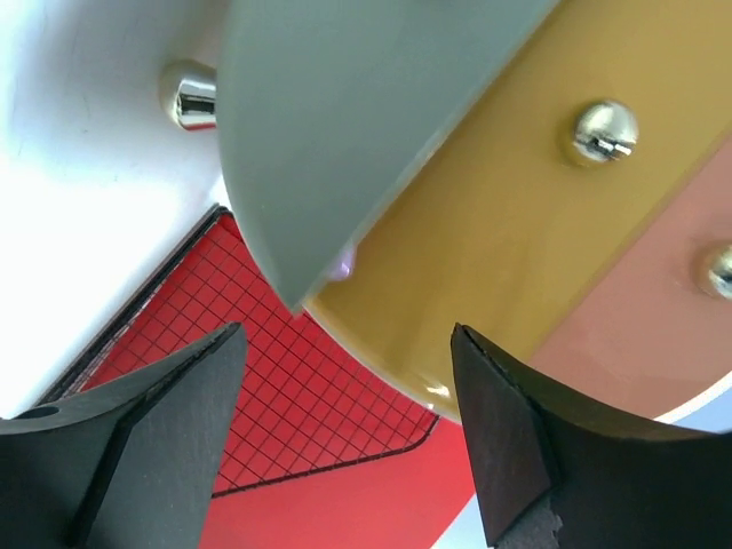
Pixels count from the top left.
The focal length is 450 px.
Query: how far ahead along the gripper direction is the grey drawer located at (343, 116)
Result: Around 3.7 centimetres
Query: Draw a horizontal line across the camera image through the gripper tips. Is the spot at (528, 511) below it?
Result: Yes
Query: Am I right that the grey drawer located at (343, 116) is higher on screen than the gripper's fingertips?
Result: Yes
